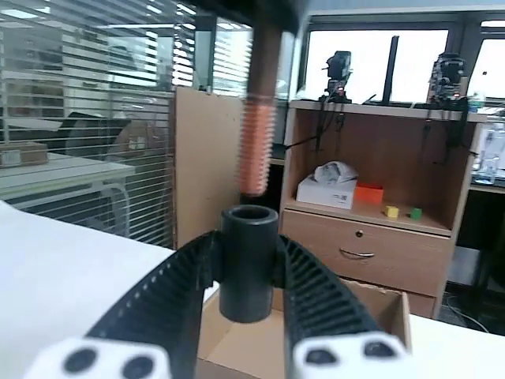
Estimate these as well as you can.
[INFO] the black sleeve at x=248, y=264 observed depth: 0.127 m.
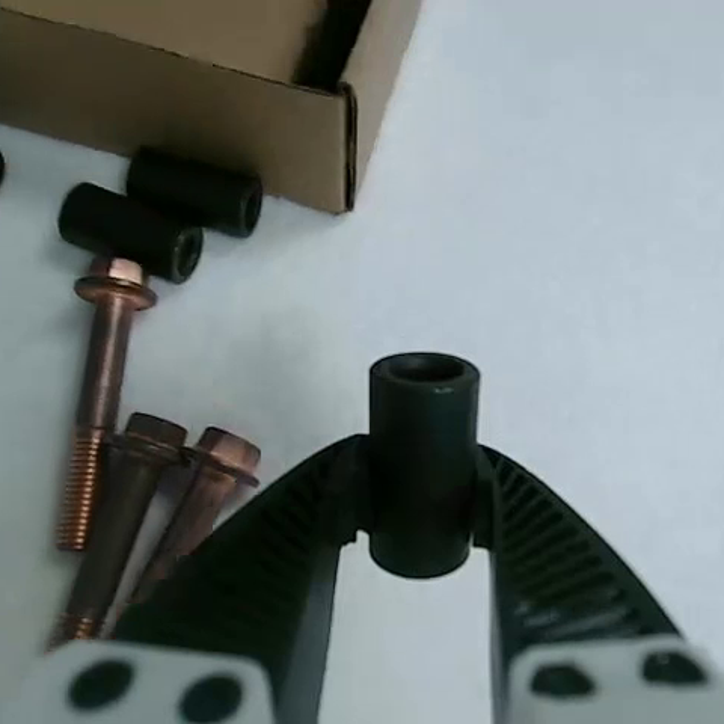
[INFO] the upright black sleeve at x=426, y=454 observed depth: 0.125 m.
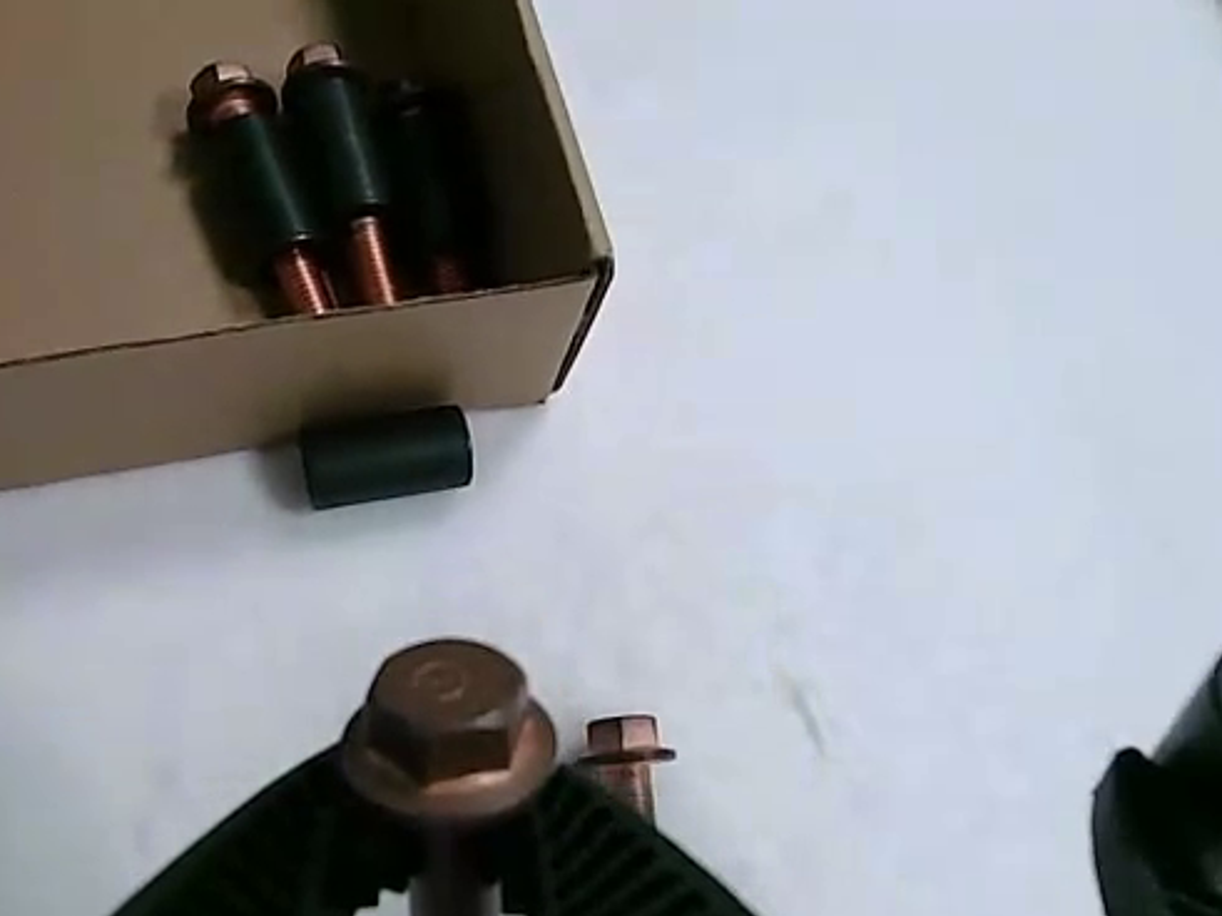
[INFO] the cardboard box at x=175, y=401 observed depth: 0.267 m.
